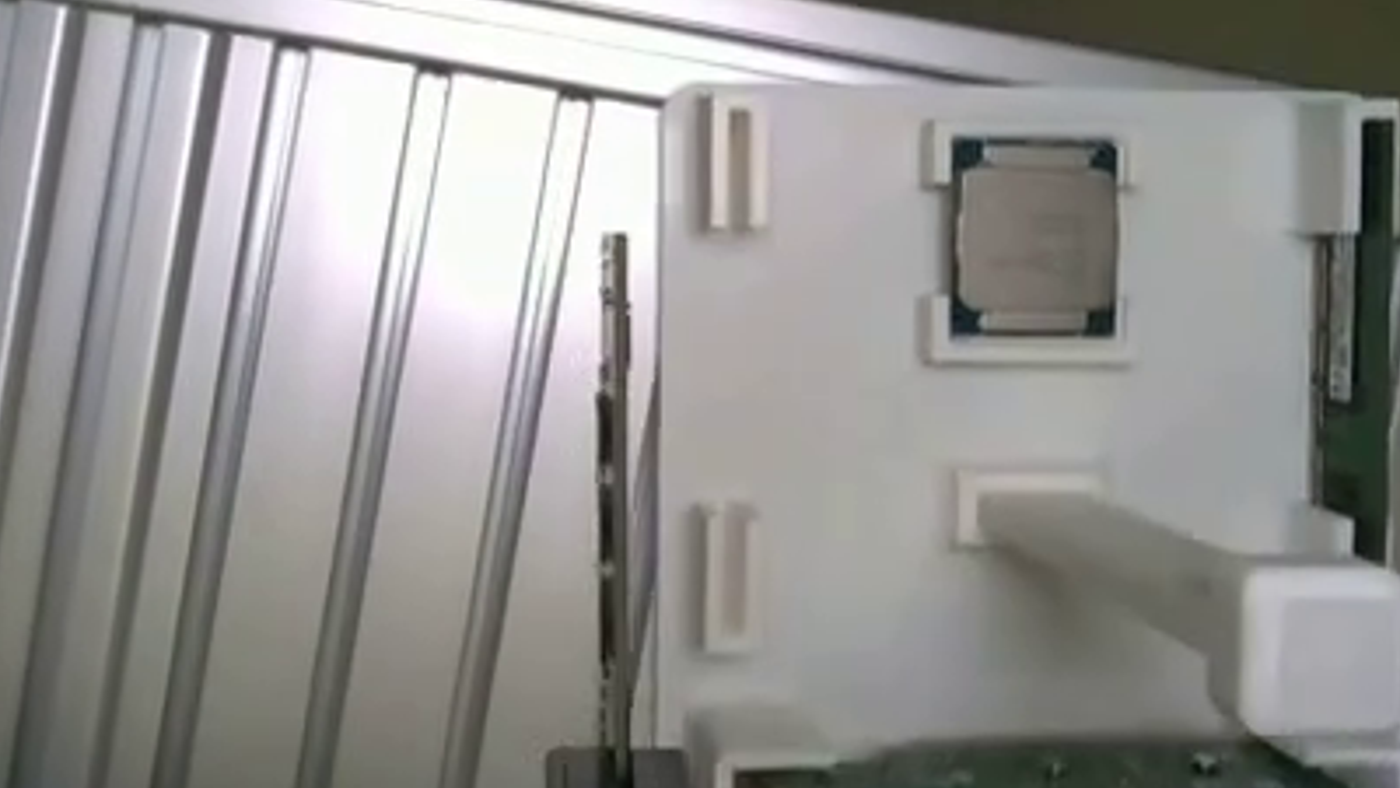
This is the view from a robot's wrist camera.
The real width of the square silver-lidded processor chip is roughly 4.4 cm.
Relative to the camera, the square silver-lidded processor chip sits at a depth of 36.5 cm.
